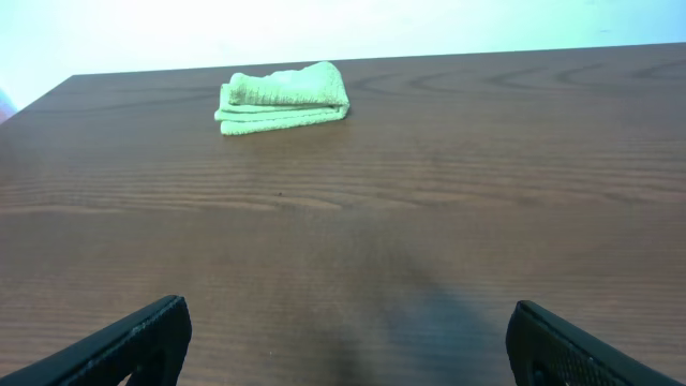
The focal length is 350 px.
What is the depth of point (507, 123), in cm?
41.0
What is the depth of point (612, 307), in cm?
23.5
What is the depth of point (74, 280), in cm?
28.4
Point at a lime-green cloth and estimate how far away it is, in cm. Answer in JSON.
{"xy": [286, 100], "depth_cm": 42.0}
